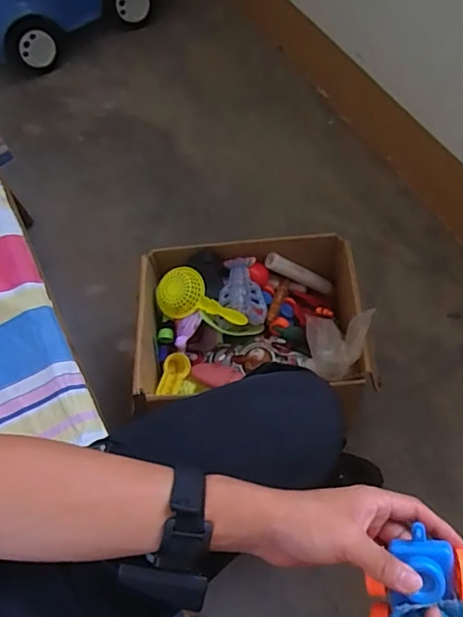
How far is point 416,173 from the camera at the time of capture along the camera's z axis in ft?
3.92

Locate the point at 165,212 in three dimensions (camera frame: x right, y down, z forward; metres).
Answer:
(-0.155, -0.228, 1.223)

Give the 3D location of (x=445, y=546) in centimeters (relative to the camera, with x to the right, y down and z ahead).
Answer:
(16.2, 17.9, 36.0)

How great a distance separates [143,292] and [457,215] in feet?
2.66

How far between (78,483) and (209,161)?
984 millimetres

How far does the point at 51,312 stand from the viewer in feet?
2.38

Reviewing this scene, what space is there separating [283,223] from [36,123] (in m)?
0.74

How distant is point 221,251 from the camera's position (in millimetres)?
860

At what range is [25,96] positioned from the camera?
1.47m

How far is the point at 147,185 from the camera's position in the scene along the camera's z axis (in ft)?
4.03

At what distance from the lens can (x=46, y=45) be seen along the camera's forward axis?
1400 mm

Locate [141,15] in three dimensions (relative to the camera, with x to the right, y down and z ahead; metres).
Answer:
(-0.256, -0.847, 1.515)

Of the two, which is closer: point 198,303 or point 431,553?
point 431,553

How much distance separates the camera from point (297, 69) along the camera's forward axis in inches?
58.67

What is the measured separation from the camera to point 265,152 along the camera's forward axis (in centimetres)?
122.7

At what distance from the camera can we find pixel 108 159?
129.3 centimetres

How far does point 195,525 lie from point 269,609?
1.804 ft

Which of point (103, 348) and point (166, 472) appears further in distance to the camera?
point (103, 348)

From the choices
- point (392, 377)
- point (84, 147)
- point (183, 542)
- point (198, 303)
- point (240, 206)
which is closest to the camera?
point (183, 542)

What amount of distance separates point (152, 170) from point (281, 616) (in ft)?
3.26

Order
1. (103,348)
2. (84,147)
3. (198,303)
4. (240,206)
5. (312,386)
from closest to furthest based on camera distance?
1. (312,386)
2. (198,303)
3. (103,348)
4. (240,206)
5. (84,147)

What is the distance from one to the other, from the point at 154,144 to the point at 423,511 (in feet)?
3.67

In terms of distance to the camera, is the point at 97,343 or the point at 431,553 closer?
the point at 431,553
